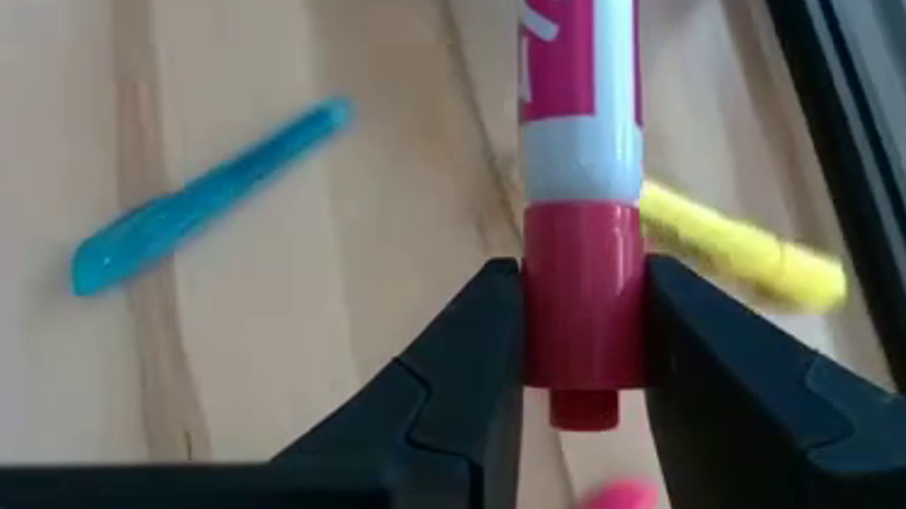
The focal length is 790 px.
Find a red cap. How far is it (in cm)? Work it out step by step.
Location: (582, 294)
Opposite edges: (583, 202), (583, 430)
Size in the image = 430 - 202 = 228 px
Real size ≈ 2.8 cm
Distance from the camera = focal length · real size / size in the image = 790 · 2.8 / 228 = 9.7 cm
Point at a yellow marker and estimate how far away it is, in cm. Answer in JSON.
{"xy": [730, 248], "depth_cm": 25.7}
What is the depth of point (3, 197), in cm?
20.4
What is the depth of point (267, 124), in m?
0.23
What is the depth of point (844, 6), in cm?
30.9
